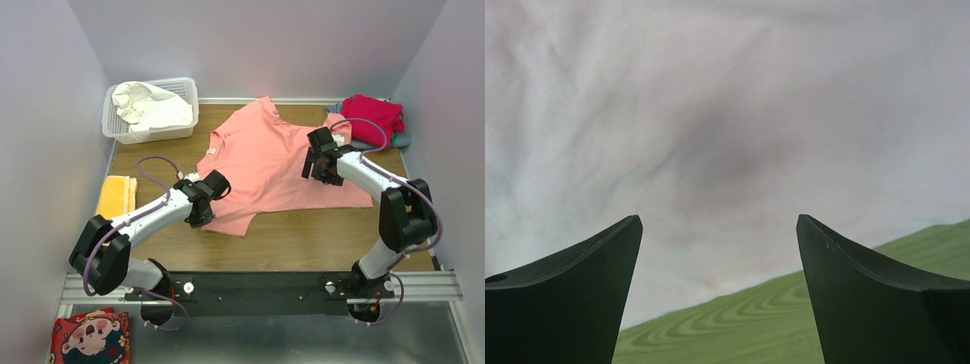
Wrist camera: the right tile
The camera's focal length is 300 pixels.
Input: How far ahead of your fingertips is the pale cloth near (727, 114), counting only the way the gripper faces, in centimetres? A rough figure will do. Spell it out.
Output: seven centimetres
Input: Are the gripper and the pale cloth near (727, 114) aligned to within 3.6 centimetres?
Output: yes
